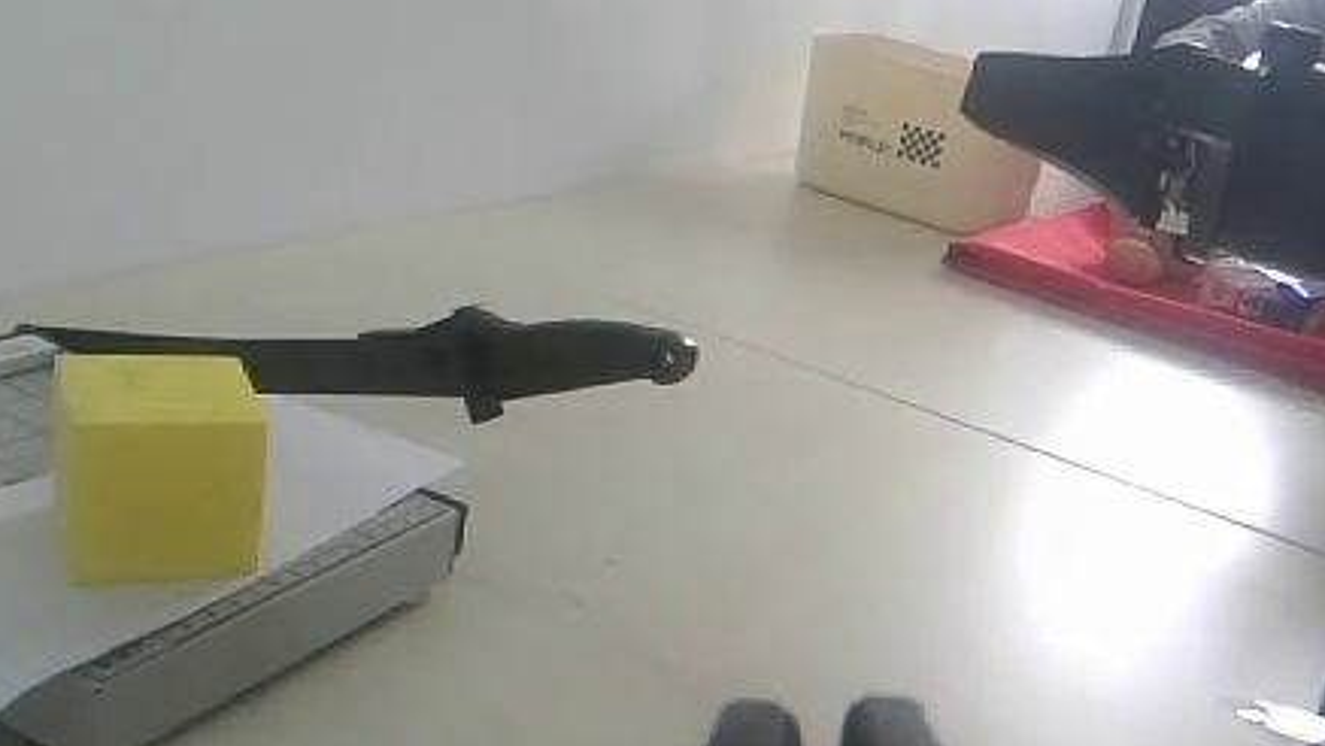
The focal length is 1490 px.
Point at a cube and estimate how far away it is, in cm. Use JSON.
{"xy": [159, 462], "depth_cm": 49.9}
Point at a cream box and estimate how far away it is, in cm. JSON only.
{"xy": [914, 128], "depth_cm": 137.2}
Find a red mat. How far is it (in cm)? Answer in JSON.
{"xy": [1235, 301], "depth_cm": 121.5}
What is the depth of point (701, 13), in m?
1.324
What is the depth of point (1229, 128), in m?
0.439
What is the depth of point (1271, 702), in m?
0.665
